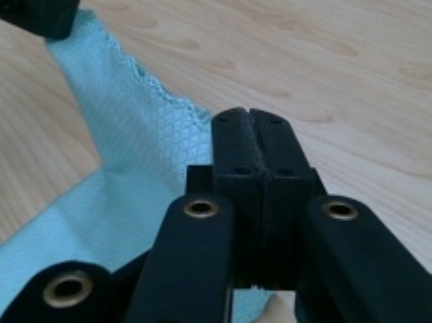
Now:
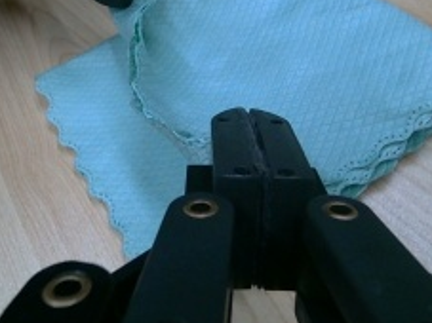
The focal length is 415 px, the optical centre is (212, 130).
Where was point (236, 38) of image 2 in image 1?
hidden
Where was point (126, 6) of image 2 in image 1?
moved
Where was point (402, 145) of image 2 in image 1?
out of view
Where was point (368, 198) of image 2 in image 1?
out of view
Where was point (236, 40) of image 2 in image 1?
hidden
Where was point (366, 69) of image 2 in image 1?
hidden
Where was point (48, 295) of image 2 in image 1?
on the gripper
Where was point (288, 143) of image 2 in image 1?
on the gripper
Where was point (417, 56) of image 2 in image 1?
hidden
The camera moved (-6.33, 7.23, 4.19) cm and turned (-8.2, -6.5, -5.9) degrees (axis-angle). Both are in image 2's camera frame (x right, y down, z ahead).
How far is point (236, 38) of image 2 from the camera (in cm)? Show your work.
Same point in image 1: hidden, so can't triangulate
Depth: about 16.9 cm
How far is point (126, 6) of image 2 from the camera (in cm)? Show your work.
Same point in image 1: it moved, so can't triangulate
Depth: about 16.8 cm
